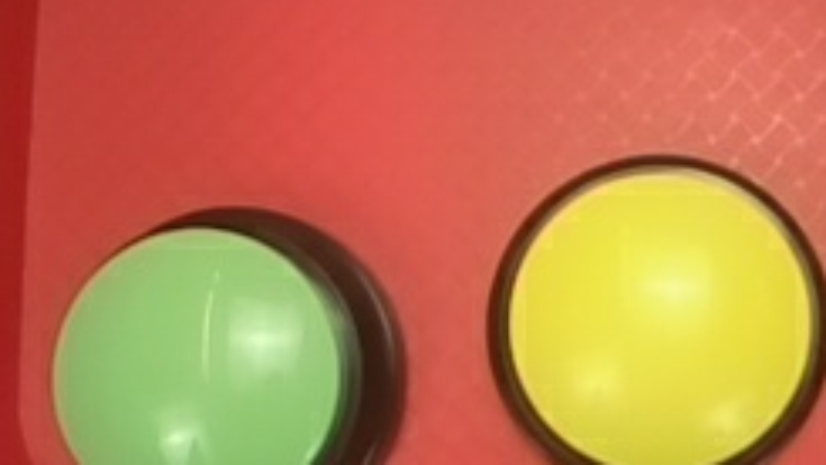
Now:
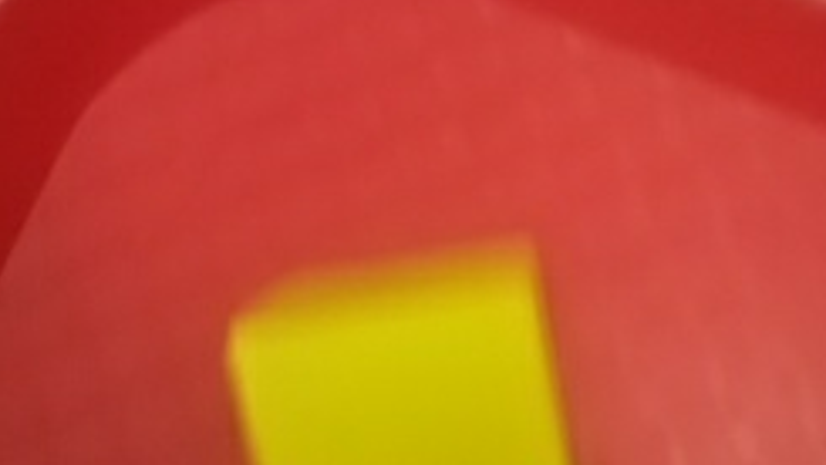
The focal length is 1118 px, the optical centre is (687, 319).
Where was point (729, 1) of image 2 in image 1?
out of view
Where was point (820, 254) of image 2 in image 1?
out of view
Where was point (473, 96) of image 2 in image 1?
out of view
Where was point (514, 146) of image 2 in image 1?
out of view
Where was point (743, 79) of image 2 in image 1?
out of view
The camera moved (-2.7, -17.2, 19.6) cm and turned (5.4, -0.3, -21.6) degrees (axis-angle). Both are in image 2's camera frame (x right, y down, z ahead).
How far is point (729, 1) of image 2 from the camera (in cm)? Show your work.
Match in image 1: out of view, so can't triangulate
Estimated depth ≈ 12.7 cm
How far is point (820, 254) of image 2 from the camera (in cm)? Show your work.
Match in image 1: out of view, so can't triangulate
Estimated depth ≈ 13.5 cm
